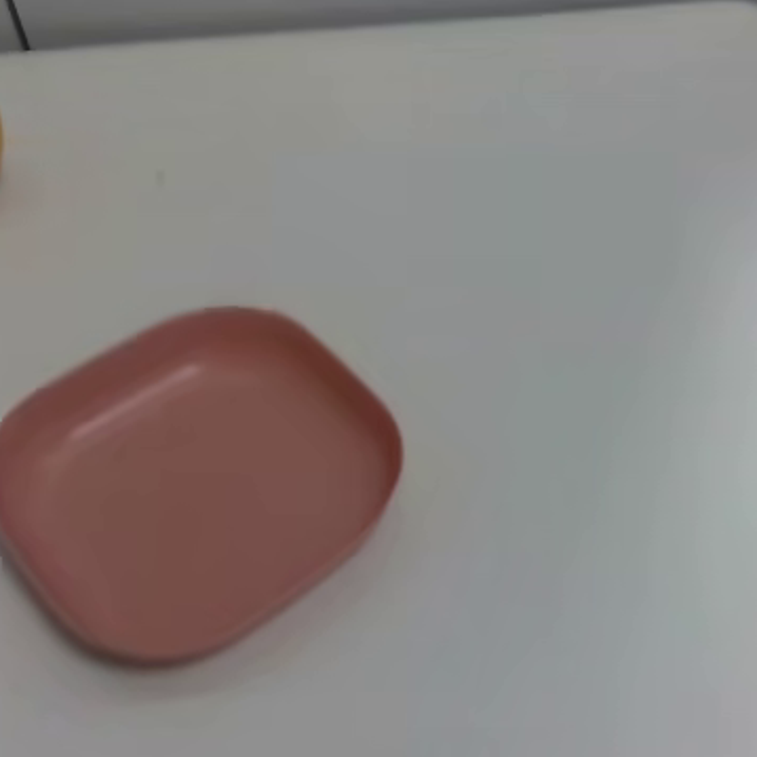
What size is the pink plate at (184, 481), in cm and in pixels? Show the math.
True size ≈ 13.8 cm
Edges: (30, 589), (349, 369)
Apparent size = sqrt((349 - 30)^2 + (589 - 369)^2) = 388 px
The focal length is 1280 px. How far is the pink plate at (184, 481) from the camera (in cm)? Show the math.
Depth = focal length * true size / apparent size = 1280 * 13.8 / 388 = 45.5 cm
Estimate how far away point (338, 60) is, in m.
0.651
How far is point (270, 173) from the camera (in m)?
0.594
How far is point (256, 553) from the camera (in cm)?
45.7
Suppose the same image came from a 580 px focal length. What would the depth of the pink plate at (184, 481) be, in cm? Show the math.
Depth = focal length * true size / apparent size = 580 * 13.8 / 388 = 20.6 cm
